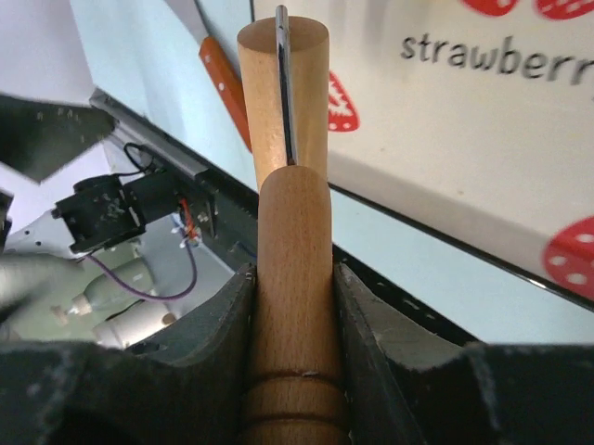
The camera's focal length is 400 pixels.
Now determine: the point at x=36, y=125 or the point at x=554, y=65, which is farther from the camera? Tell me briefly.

Probably the point at x=36, y=125.

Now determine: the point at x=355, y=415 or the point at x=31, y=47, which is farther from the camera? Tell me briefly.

Probably the point at x=31, y=47.

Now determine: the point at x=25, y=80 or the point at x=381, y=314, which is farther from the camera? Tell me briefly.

Probably the point at x=25, y=80.

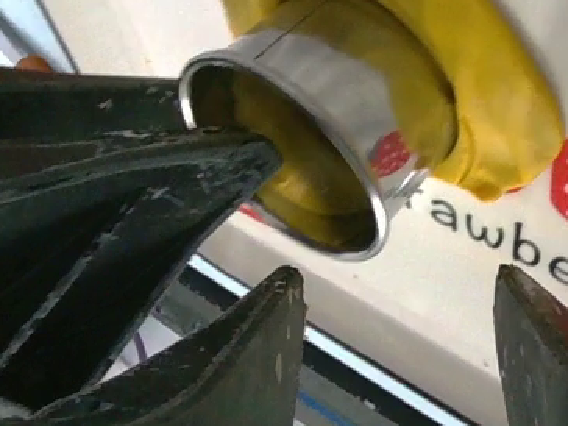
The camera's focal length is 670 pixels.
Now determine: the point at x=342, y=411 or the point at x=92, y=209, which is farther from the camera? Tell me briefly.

Probably the point at x=342, y=411.

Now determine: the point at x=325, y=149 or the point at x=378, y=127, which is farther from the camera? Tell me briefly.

Probably the point at x=325, y=149.

